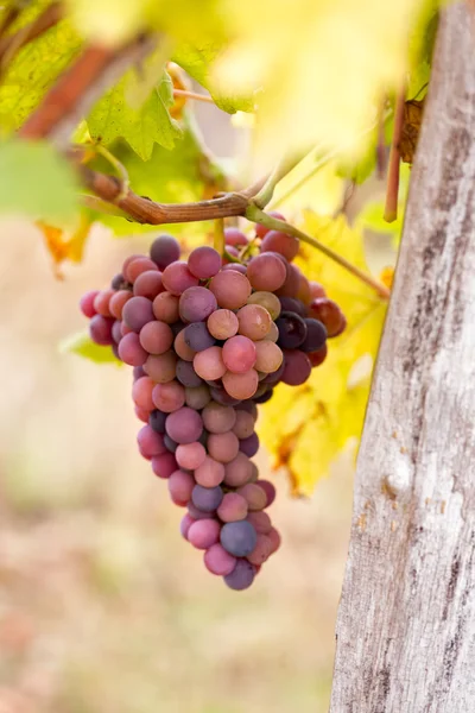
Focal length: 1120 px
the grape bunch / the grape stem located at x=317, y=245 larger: The grape bunch.
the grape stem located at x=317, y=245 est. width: 0.4 cm.
